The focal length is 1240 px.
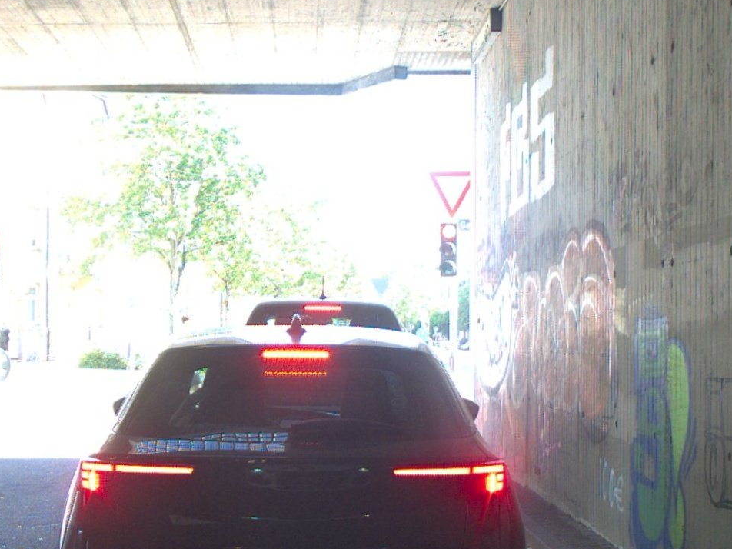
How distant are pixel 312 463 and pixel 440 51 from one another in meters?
12.2

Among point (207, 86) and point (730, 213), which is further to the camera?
point (207, 86)

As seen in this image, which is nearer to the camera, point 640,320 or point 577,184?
point 640,320

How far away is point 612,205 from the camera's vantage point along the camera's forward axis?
8964mm

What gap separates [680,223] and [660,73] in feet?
3.19

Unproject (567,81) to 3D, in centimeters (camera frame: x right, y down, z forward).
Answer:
(169, -153, 1048)

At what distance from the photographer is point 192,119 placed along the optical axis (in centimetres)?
5466

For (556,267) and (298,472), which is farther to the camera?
(556,267)

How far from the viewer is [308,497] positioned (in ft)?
13.8

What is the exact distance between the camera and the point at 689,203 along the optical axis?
7.21 metres

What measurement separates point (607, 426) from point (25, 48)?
921 cm

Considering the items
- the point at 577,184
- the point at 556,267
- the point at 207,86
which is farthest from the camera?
the point at 207,86

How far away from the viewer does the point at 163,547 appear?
14.0 ft

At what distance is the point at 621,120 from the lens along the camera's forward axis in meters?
8.72

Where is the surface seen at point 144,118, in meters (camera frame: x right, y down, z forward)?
(-9.65, -6.48, 54.37)

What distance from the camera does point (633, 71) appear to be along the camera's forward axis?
8378 millimetres

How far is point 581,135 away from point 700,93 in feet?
9.73

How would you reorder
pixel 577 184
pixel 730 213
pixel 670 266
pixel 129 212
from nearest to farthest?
pixel 730 213
pixel 670 266
pixel 577 184
pixel 129 212

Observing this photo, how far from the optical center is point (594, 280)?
9.46m

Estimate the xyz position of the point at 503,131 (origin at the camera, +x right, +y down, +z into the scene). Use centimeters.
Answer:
(151, -150, 1376)

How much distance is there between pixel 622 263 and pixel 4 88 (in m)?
11.4

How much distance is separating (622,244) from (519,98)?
4364 mm

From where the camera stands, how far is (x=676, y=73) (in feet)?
24.4
